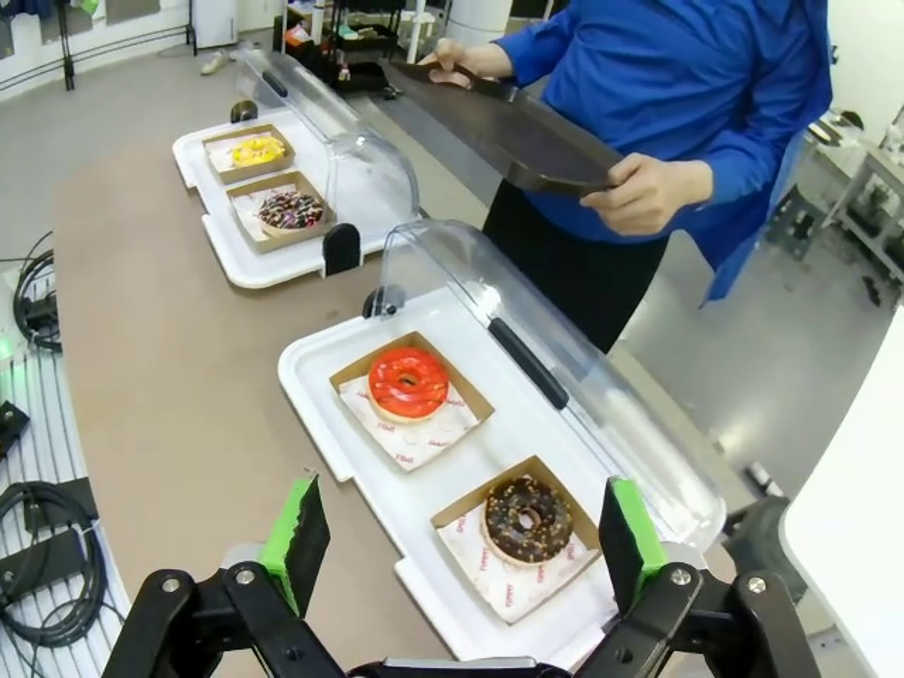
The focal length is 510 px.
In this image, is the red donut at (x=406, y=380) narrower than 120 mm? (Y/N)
Y
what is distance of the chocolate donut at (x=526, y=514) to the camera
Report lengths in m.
Close to 0.497 m.
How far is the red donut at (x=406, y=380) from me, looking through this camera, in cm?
The red donut at (x=406, y=380) sits about 58.2 cm away.
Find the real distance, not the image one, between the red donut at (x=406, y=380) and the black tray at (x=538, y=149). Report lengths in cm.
My estimate is 34.2 cm.
